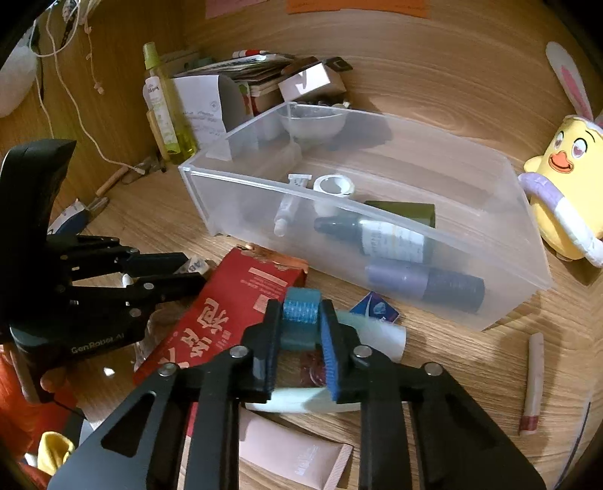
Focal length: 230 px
Taking the spot at [178, 337] as the reference, how far behind it is the spot at [440, 179] in depth?
[A] 94 mm [B] 154 mm
[A] 94 mm
Which object, the spot at [462, 253] or the spot at [349, 112], has more distance to the camera?
[A] the spot at [462, 253] [B] the spot at [349, 112]
[B] the spot at [349, 112]
Camera-to-spot at [300, 139] range?
[A] 704 mm [B] 268 mm [C] 434 mm
[B] 268 mm
For the spot at [473, 201] and the spot at [196, 368], how much farther from the camera is the first?
[A] 131 mm [B] 32 mm [C] 64 mm [D] 16 mm
[A] 131 mm
Estimate the real-world distance between the spot at [349, 112] and the spot at [300, 139].
[A] 36 mm [B] 78 mm
[B] 78 mm
In the actual world, the spot at [462, 253] is how far from the spot at [178, 337]?
[A] 321 mm [B] 160 mm
[B] 160 mm
